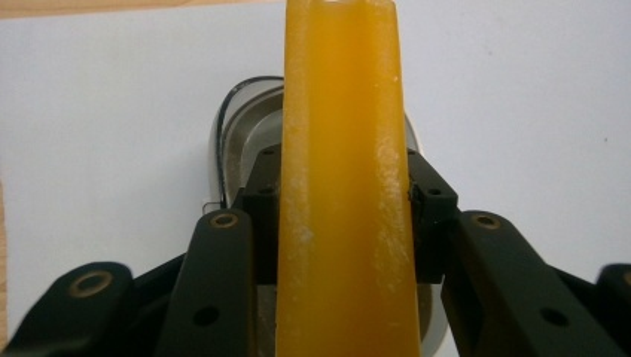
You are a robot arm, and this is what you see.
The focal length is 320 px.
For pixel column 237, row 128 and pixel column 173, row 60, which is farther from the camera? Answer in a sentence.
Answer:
From the camera's viewpoint, the farther of pixel column 237, row 128 and pixel column 173, row 60 is pixel column 173, row 60.
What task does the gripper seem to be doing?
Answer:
Holding a yellow-orange object over a container
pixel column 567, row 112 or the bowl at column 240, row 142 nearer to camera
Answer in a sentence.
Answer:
Of the bowl at column 240, row 142 and pixel column 567, row 112, the one nearer the lens is the bowl at column 240, row 142.
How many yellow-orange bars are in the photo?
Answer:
There is one yellow-orange bar.
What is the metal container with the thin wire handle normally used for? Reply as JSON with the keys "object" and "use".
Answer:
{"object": "metal container", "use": "holding things"}
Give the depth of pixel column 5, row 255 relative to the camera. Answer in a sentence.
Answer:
The camera sees pixel column 5, row 255 at a depth of 5.7 inches.
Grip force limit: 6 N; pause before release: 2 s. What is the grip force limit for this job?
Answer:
6 N
